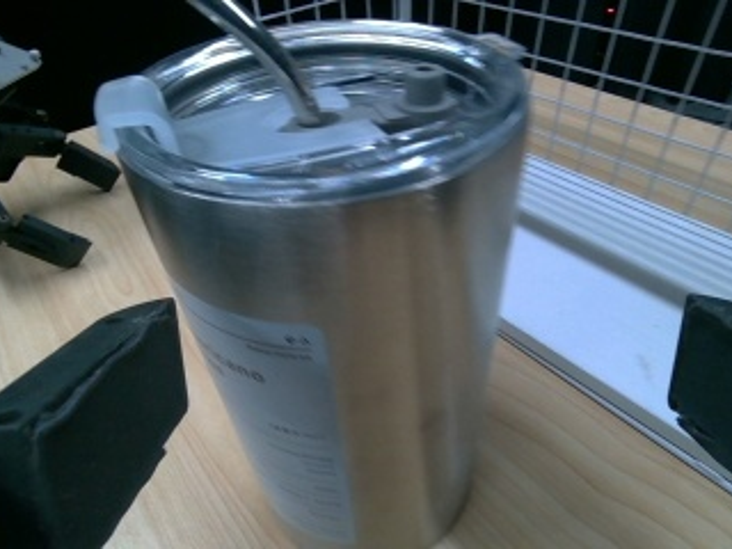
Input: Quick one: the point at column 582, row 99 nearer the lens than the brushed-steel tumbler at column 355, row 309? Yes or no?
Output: No.
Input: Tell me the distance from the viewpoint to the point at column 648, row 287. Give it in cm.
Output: 26.2cm.
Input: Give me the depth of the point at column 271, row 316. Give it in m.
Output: 0.103m.
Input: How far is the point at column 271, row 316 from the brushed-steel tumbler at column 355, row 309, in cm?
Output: 1.7cm.
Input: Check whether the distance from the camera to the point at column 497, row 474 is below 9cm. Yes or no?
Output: No.
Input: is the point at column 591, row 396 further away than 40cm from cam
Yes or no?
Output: No.
